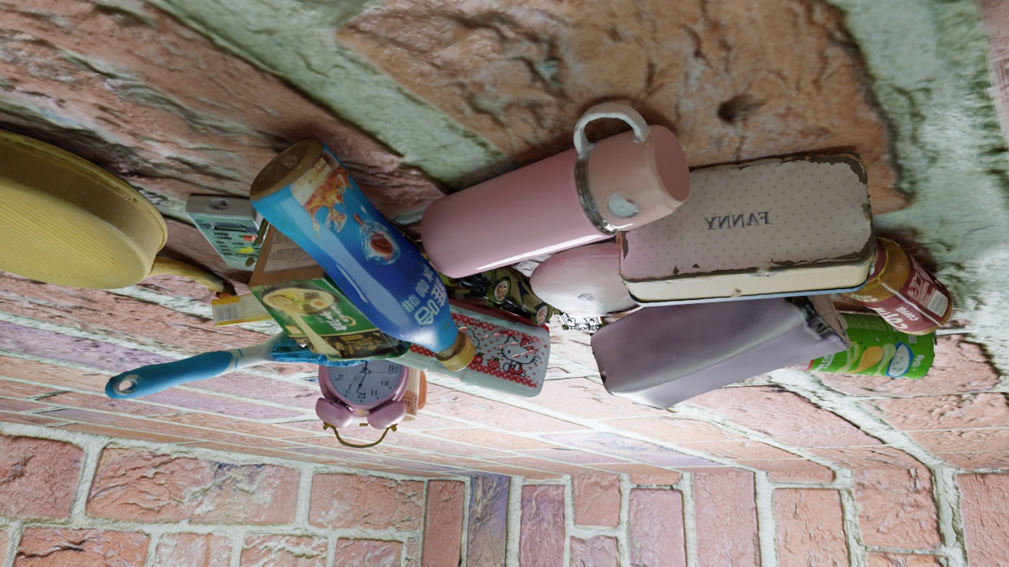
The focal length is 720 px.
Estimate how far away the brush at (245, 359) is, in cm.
75.6
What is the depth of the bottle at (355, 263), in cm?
54.4
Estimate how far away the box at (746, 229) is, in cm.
51.7
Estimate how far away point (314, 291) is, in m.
0.560
